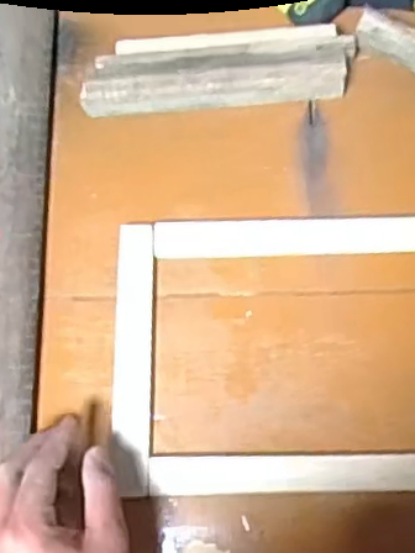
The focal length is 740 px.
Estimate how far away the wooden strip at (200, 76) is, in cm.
59.9
